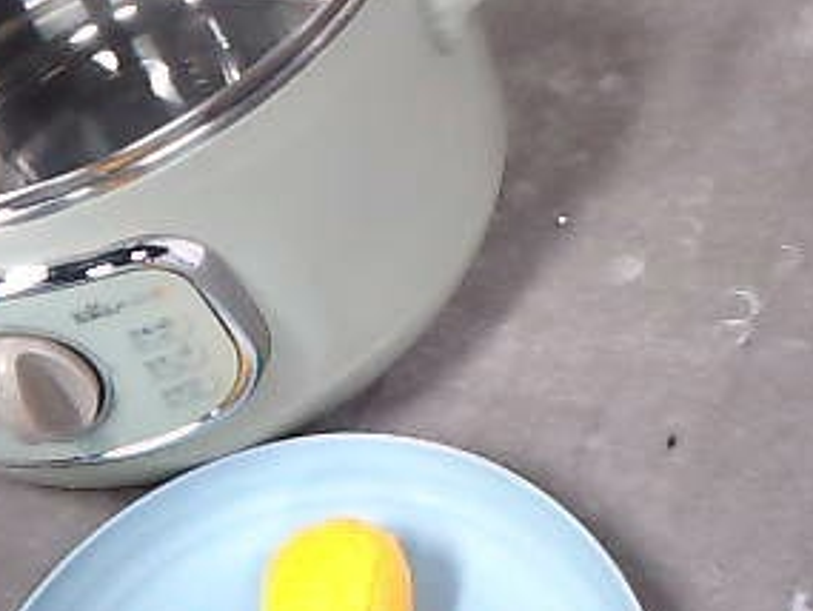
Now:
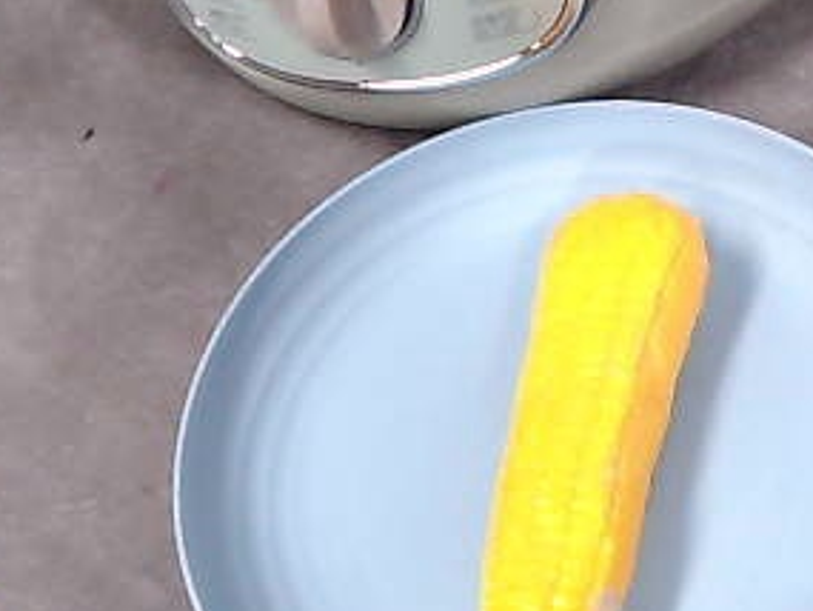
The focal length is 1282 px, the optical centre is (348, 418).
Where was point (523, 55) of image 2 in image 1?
[213, 414]
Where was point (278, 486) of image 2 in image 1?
out of view
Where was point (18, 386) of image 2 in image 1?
out of view
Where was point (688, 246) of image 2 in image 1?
[388, 563]
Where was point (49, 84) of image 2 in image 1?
out of view
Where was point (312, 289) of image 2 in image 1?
out of view
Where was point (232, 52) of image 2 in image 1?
out of view
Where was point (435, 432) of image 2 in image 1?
out of view
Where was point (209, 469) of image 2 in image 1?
out of view
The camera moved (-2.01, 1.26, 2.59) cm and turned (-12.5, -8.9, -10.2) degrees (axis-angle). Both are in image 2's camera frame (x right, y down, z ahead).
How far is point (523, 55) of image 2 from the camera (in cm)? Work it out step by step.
In image 1: (213, 414)
Lens distortion: small
Corrected for the turn = (213, 414) rotated by (12.5, 8.9, 10.2) degrees = (440, 124)
Shift in x = 440 − 523 = -83 px
Pixels from centre = 440 − 348 = 92 px
Depth = (focal length × move right − pixels from centre × move ahead) ÷ shift = (1282 × (-2.01) − 92 × 2.59) ÷ (-83) = (-2576.82 − 238.28) ÷ (-83) = -2815.1 ÷ (-83) = 33.9 cm
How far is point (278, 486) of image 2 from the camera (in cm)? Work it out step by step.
In image 1: out of view, so can't triangulate
Depth by eye ≈ 35.4 cm
